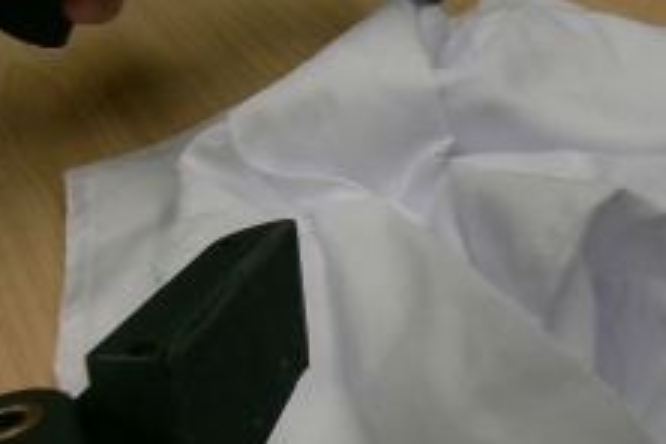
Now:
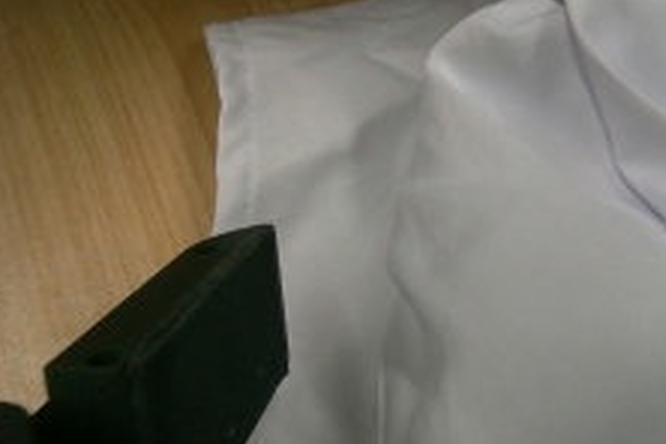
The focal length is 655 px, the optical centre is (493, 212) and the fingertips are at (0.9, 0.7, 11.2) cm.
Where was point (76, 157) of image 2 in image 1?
out of view
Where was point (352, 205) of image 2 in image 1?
[152, 256]
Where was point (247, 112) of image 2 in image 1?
[86, 212]
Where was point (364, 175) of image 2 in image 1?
[163, 236]
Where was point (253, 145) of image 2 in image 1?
[89, 229]
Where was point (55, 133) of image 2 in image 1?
out of view
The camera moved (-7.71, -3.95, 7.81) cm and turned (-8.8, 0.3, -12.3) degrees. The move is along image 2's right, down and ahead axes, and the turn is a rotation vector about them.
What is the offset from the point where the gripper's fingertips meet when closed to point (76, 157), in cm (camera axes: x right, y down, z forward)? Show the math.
Match in image 1: out of view, so can't triangulate
Depth by eye ≈ 12.4 cm
Right of the camera = (x - centre x) × depth / focal length = (76 - 493) × 12.4 / 655 = -7.9 cm
Down from the camera = (y - centre y) × depth / focal length = (157 - 212) × 12.4 / 655 = -1.0 cm
Offset = (right, down, depth) - fingertips = (-7.9, -1.0, 12.4) - (0.9, 0.7, 11.2) = (-8.8, -1.7, 1.2) cm
If I closed now, would that point be between the fingertips? no
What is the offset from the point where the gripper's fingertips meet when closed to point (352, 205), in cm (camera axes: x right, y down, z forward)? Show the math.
Match in image 1: (152, 256)
Lens distortion: small
Corrected for the turn = (152, 256) rotated by (8.8, -0.3, 12.3) degrees = (153, 81)
Disparity in x = 153 - 352 = -199 px
Pixels from centre = 153 - 493 = -340 px
Depth = (focal length × move right - pixels from centre × move ahead) / disparity = (655 × (-7.71) - (-340) × 7.81) / (-199) = (-5050.05 - (-2655.4)) / (-199) = -2394.65 / (-199) = 12.0 cm
Right of the camera = (x - centre x) × depth / focal length = (352 - 493) × 12.0 / 655 = -2.6 cm
Down from the camera = (y - centre y) × depth / focal length = (205 - 212) × 12.0 / 655 = -0.1 cm
Offset = (right, down, depth) - fingertips = (-2.6, -0.1, 12.0) - (0.9, 0.7, 11.2) = (-3.5, -0.8, 0.8) cm
If I closed now, would that point be between the fingertips? maybe
